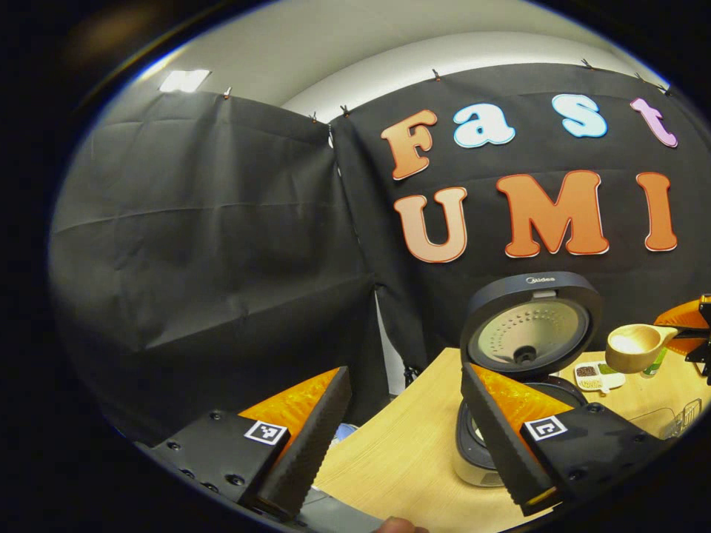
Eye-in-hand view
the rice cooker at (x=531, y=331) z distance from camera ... 0.278 metres
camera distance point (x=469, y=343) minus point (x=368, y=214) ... -0.804 metres
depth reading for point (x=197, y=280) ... 0.549 metres
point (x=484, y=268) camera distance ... 0.756 metres
